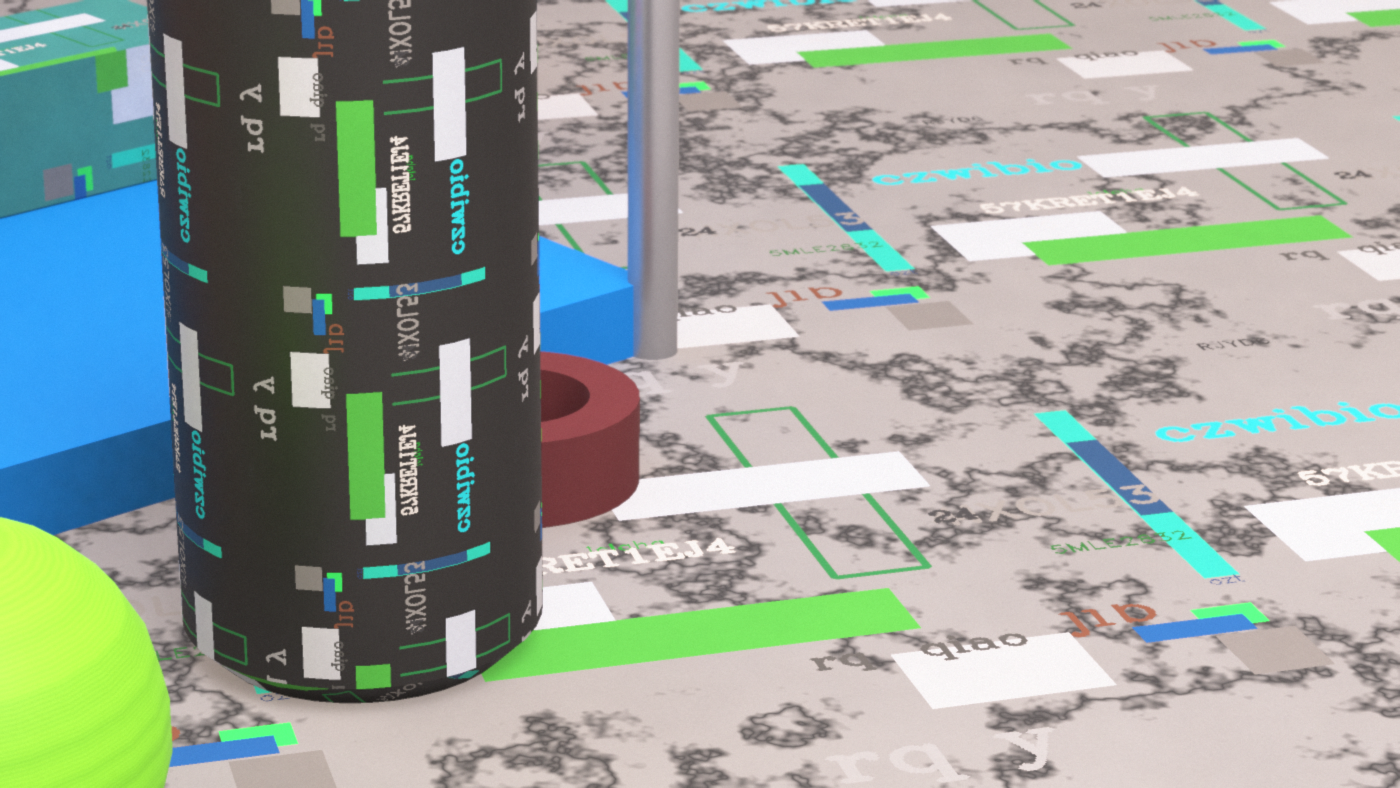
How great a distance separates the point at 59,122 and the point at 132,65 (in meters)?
0.024

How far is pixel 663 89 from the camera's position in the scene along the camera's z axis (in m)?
0.715

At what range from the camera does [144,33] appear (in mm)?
796

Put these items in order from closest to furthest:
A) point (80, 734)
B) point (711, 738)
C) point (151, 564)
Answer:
point (80, 734), point (711, 738), point (151, 564)

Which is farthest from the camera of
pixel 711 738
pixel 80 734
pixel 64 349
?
pixel 64 349

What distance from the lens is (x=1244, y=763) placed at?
0.558 meters

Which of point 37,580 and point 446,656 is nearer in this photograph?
point 37,580

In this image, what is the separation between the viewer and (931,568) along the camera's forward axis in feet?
2.077

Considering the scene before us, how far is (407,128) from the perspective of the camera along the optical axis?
1.748 feet

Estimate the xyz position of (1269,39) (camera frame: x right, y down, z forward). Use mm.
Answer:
(181, -113, 1006)

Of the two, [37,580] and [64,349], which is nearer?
[37,580]

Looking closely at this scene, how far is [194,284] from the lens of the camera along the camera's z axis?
552mm

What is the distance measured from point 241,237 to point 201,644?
0.276 ft

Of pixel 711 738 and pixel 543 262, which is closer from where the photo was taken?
pixel 711 738

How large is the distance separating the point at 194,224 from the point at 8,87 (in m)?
0.236

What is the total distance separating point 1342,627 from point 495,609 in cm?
16.4

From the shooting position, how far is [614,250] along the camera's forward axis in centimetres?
81.1

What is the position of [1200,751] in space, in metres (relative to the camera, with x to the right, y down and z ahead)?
(0.089, 0.063, 0.562)

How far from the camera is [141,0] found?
103.9cm

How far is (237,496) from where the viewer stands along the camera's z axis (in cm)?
56.1

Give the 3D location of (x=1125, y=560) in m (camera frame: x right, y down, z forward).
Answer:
(0.086, 0.033, 0.637)

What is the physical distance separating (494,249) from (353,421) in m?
0.039

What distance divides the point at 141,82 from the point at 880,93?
248 mm
